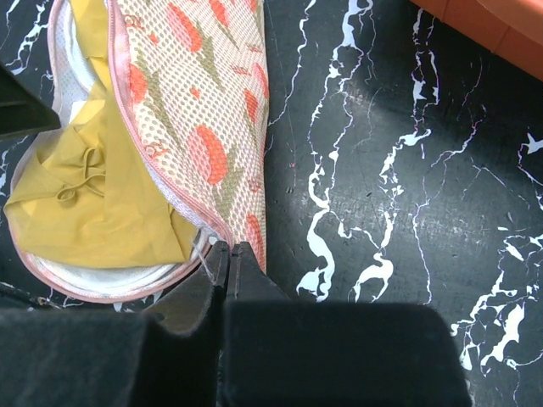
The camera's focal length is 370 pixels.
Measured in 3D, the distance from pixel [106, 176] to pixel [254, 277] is 22.4 cm.
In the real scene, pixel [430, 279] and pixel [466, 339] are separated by 4.3 cm, point to point.
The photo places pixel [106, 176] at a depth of 28.3 cm.
